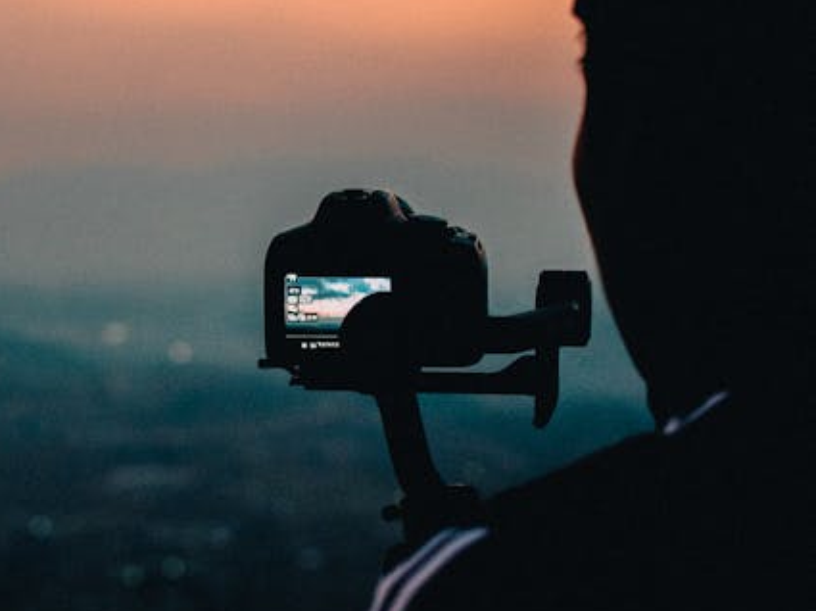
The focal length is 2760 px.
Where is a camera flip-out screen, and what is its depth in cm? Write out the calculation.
Position in the image: (323, 306)
Opposite edges: (287, 327), (386, 277)
Size in the image = sqrt((386 - 287)**2 + (327 - 277)**2) = 111 px
Physical size ~ 7.0 cm
Depth = focal length * physical size / size in the image = 2760 * 7.0 / 111 = 174.1 cm
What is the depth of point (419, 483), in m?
1.61
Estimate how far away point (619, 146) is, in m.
1.34
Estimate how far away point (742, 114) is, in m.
1.30
